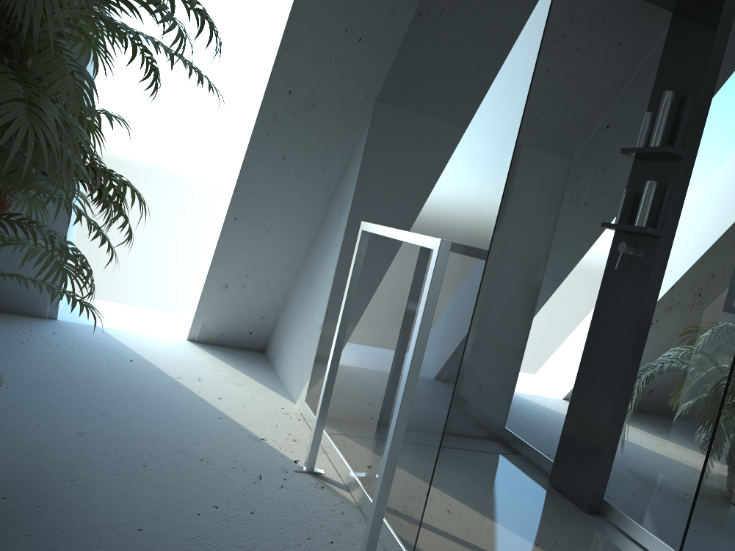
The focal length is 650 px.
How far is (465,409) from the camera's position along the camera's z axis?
3052 mm

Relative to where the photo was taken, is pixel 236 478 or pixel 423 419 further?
pixel 236 478

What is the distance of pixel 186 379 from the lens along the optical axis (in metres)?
2.89

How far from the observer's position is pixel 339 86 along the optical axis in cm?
264

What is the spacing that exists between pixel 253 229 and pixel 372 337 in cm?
115

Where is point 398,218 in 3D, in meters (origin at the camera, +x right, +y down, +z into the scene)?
(0.10, -0.19, 2.19)

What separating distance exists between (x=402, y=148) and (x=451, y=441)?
139cm

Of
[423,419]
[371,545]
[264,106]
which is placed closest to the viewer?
[371,545]

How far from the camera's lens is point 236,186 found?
2926 millimetres

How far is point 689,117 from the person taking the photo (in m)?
2.33

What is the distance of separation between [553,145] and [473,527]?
1.73 metres

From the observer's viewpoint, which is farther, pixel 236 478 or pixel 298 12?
pixel 298 12

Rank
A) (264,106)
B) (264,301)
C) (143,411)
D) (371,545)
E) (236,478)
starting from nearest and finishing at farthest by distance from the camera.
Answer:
(371,545) < (236,478) < (143,411) < (264,106) < (264,301)

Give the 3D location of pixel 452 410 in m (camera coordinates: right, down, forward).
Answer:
(0.40, 0.63, 3.03)

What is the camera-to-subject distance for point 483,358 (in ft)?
9.98

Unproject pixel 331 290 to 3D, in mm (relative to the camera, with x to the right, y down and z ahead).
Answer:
(-152, 62, 2747)

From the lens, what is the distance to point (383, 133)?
2.51 metres

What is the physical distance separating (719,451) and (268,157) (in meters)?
2.11

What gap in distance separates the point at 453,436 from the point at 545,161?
134cm

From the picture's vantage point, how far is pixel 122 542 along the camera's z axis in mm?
1524

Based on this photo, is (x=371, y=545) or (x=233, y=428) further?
(x=233, y=428)

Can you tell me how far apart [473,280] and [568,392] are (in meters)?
1.35

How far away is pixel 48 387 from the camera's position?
240cm
